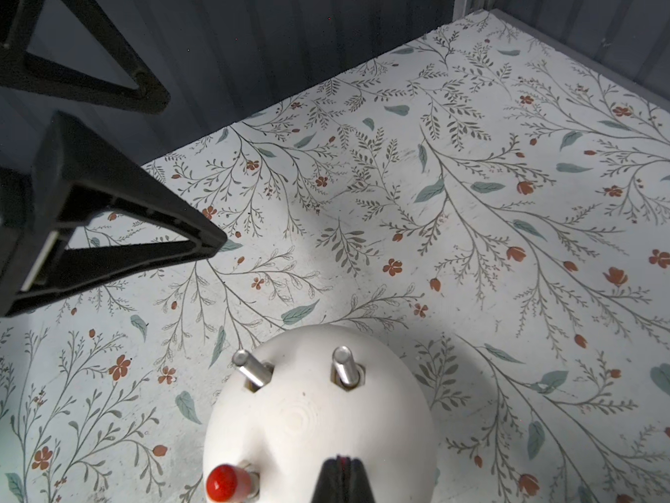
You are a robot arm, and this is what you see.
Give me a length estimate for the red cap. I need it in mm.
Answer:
16 millimeters.
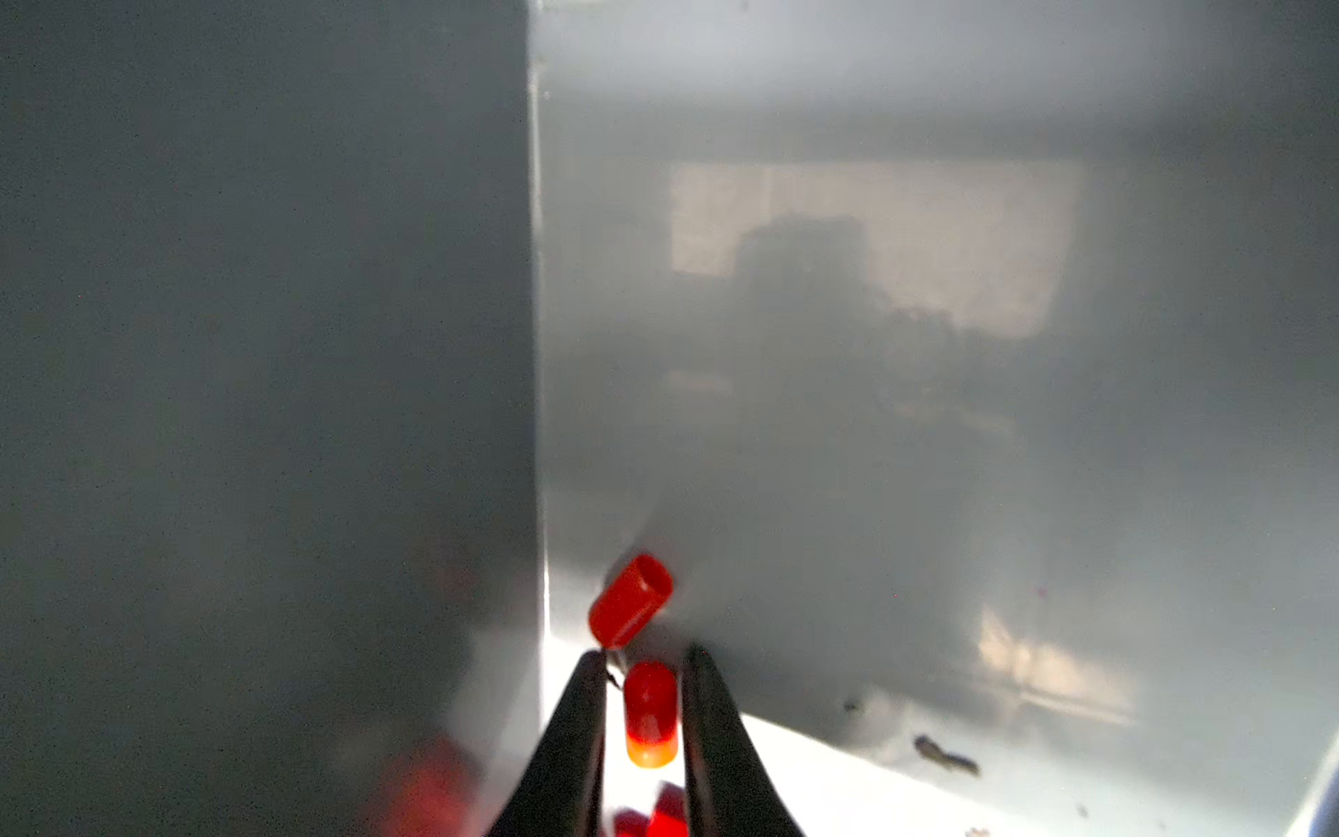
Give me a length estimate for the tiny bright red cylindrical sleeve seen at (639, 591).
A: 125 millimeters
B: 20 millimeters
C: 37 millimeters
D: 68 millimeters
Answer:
B
